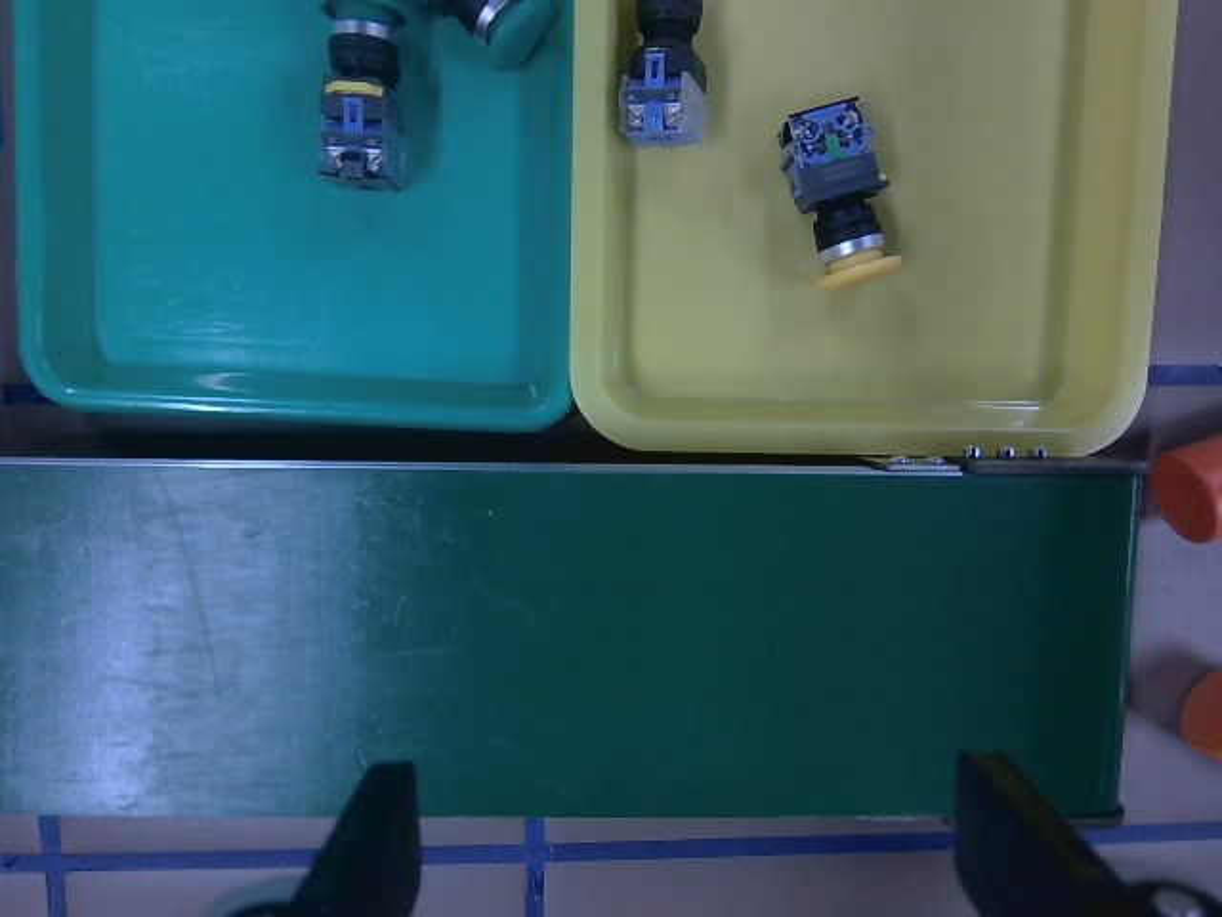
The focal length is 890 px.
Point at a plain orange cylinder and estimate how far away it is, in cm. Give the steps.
Position in the image: (1186, 472)
Endpoints: (1186, 447), (1186, 537)
Apparent span = 537 - 447 = 90 px
Actual span ≈ 4.4 cm
Depth = focal length × actual span / apparent span = 890 × 4.4 / 90 = 43.5 cm
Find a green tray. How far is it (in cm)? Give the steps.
Position in the image: (201, 276)
Endpoints: (20, 214), (568, 214)
Apparent span = 568 - 20 = 548 px
Actual span ≈ 24.2 cm
Depth = focal length × actual span / apparent span = 890 × 24.2 / 548 = 39.3 cm
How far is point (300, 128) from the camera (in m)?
0.41
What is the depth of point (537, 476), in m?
0.36
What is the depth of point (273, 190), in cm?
41.1
